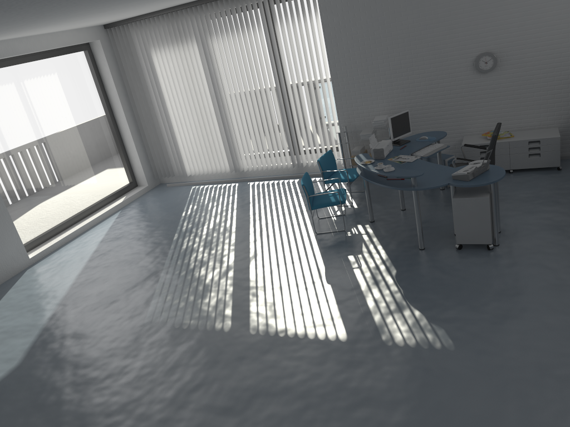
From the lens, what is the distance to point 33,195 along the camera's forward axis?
8023 millimetres

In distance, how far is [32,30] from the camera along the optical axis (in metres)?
6.77

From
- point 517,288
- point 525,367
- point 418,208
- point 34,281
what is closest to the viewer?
point 525,367

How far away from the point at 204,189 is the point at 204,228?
77.0 inches

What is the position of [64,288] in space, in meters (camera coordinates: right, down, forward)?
(-2.91, 1.00, 6.52)

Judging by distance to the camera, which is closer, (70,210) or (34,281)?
(34,281)

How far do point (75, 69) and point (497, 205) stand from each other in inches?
293

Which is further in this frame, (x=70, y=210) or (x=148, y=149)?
(x=148, y=149)

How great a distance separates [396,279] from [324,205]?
5.26 feet

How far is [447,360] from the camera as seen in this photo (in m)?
3.83

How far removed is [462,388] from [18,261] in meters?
6.54

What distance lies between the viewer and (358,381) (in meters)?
3.81

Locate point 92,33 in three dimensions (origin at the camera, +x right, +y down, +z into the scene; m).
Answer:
(-3.44, -3.23, 8.82)

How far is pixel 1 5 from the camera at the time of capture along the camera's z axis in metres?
3.74

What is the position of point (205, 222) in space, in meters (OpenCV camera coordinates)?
(-1.25, 0.13, 7.71)

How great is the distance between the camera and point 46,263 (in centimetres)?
752

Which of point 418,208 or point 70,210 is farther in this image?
point 70,210

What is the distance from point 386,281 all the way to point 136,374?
8.44ft

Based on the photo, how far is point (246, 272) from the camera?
19.3ft

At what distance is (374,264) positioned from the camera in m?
5.40

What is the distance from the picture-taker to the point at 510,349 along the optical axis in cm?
379

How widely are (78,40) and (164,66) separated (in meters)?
1.48

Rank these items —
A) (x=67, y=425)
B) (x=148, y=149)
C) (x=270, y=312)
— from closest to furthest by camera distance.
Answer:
(x=67, y=425)
(x=270, y=312)
(x=148, y=149)
